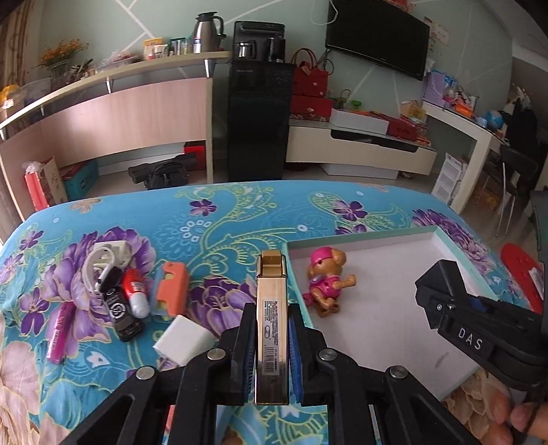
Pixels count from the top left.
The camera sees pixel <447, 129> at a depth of 172.8 cm.
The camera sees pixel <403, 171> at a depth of 172.1 cm.
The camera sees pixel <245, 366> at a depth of 6.9 cm.
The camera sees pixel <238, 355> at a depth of 7.3 cm.
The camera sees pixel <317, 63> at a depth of 128.5 cm.
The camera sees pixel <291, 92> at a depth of 107.0 cm.
